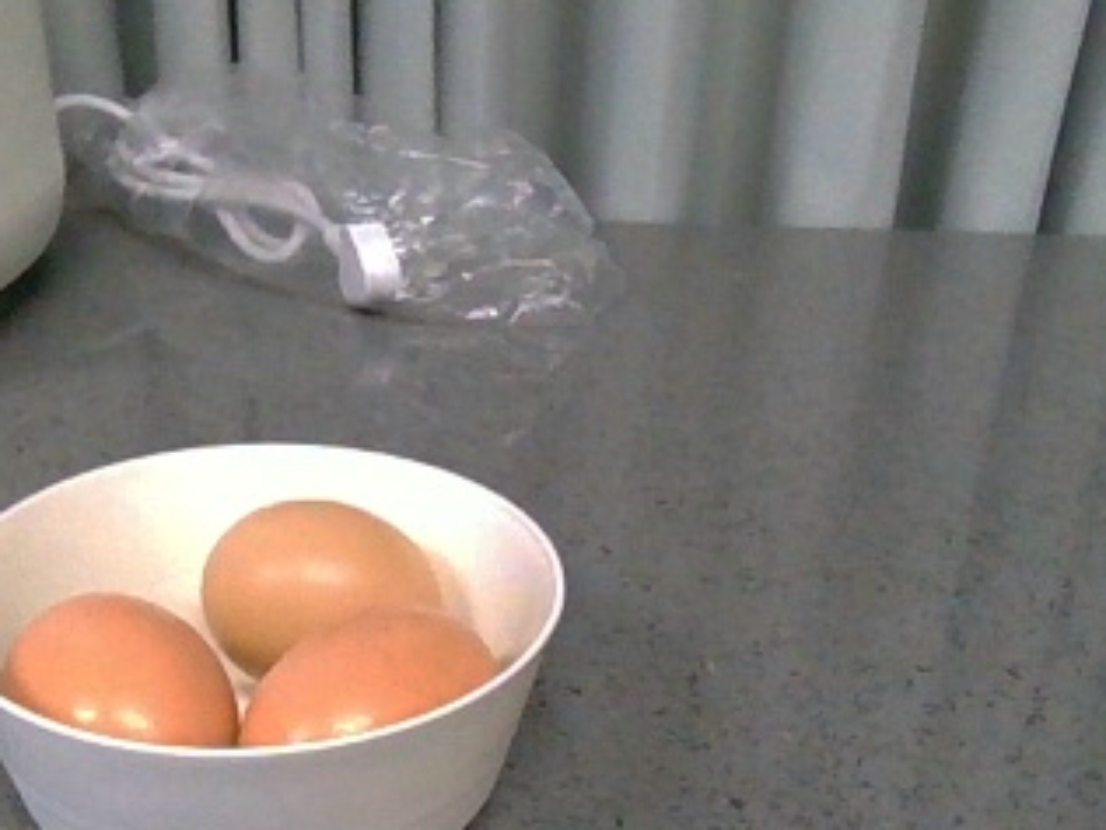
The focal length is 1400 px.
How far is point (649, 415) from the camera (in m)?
0.47
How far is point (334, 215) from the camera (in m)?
0.56
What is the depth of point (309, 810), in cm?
23.0
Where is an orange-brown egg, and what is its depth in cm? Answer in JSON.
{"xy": [120, 667], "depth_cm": 24.8}
